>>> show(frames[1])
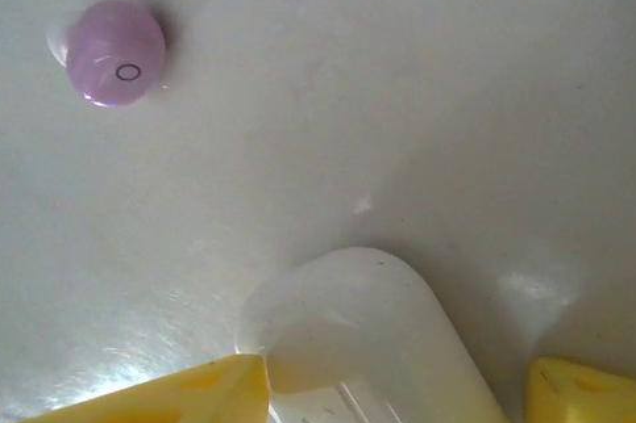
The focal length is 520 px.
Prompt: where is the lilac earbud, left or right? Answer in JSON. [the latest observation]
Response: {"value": "left"}

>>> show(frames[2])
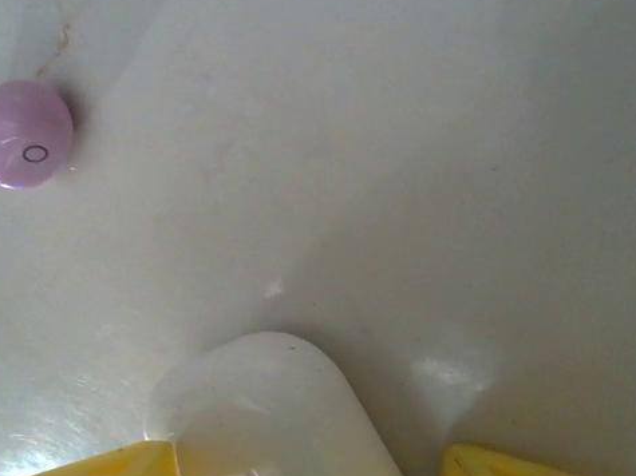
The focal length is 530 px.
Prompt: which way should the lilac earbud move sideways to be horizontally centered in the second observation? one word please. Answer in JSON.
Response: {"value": "right"}

